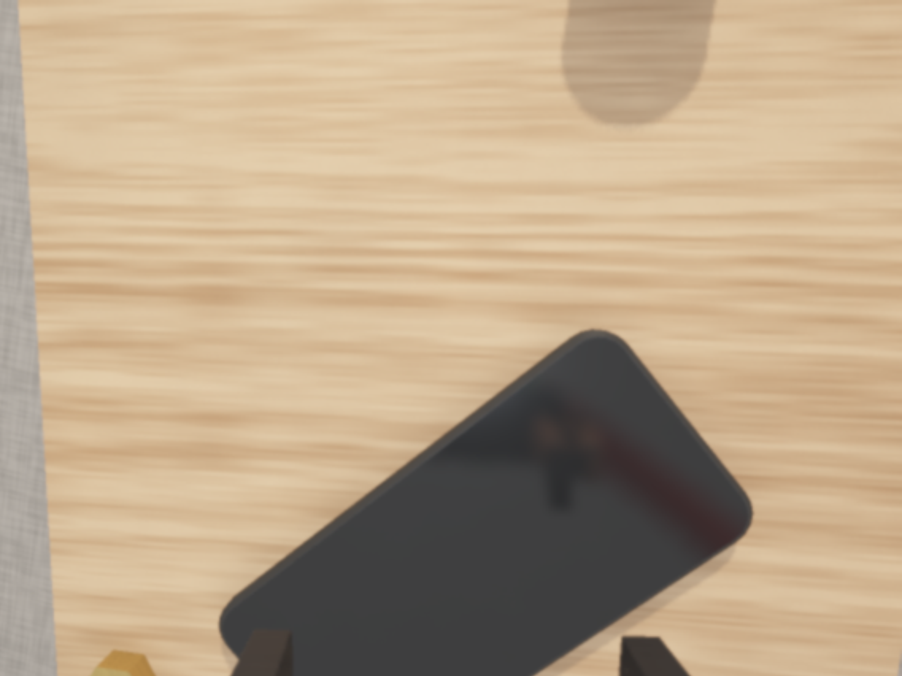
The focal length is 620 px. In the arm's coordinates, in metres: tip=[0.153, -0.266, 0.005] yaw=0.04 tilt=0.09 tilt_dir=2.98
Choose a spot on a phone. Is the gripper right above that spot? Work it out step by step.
Phone: at (493, 554)
Spot straight below the gripper: (457, 548)
Offset right in the image ≈ 0.010 m
Offset up in the image ≈ -0.001 m
Image right, in the arm's axes = (cos(yaw), sin(yaw)) = (cos(0.04), sin(0.04)) = (0.999, 0.040)
Image up, in the arm's axes = (-sin(yaw), cos(yaw)) = (-0.040, 0.999)
Move = offset right × image right + offset up × image up = 0.010 × (0.999, 0.040) + (-0.001) × (-0.040, 0.999) = (0.010, -0.001) m
Goal = tip + move = (0.153, -0.266) + (0.010, -0.001) = (0.163, -0.267) m
Distance to move = √(0.010² + (-0.001)²) = 0.010 m
Lined up (within 0.02 m)? 0.010 < 0.02, so yes
